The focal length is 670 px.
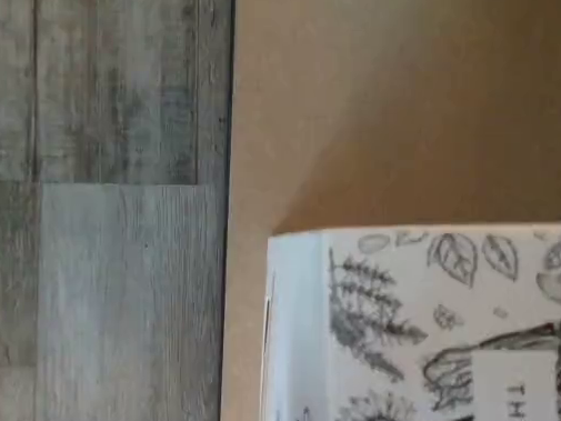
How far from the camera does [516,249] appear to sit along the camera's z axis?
4.67 inches

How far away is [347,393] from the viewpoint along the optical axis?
0.381ft

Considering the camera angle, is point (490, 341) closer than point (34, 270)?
Yes

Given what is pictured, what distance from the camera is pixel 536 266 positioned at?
0.118m

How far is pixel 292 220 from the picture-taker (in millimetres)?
300

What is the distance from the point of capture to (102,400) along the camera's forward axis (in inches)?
14.14

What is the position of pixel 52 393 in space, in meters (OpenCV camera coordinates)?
(-0.120, 0.097, 0.357)

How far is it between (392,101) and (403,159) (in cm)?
2.7

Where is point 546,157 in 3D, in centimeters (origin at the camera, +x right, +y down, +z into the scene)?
(12.3, -2.5, 31.0)

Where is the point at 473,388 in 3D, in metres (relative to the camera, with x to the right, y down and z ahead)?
(0.033, 0.030, 0.115)

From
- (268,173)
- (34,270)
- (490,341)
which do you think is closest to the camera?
(490,341)

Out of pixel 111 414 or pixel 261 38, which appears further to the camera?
pixel 111 414

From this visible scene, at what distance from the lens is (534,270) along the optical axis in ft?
0.388

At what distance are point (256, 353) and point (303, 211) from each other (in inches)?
2.61

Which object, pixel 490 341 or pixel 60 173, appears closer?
pixel 490 341

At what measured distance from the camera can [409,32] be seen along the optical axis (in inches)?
12.10

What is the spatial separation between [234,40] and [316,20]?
3.8 cm

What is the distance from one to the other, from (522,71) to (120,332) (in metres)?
0.242

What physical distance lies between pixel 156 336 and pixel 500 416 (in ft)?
0.893

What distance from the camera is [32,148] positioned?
0.362 metres

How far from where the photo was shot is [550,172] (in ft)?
1.018

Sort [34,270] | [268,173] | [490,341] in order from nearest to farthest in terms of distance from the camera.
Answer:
[490,341]
[268,173]
[34,270]

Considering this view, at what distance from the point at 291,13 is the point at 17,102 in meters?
0.161
